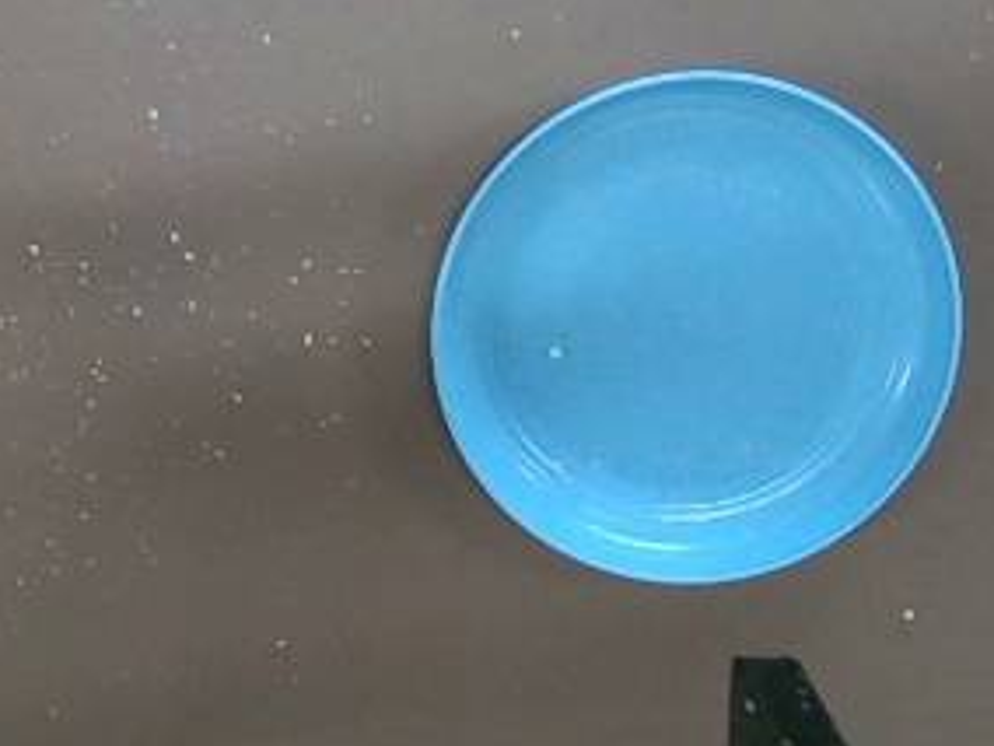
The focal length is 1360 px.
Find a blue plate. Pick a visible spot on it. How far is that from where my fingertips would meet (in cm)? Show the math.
Where the fingertips would meet: pixel (336, 689), depth ≈ 16.4 cm
Blue plate: pixel (701, 285), depth ≈ 52.0 cm
Forward = object depth - fingertip depth = 52.0 - 16.4 = 35.6 cm
Right of the fingertips ≈ 11.8 cm
Down from the fingertips ≈ -2.0 cm
Straight-line distance = sqrt(forward^2 + right^2 + down^2) = sqrt(35.6^2 + 11.8^2 + (-2.0)^2) = 37.6 cm
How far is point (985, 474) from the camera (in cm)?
54.1
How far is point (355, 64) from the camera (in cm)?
51.2
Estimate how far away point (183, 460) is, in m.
0.536
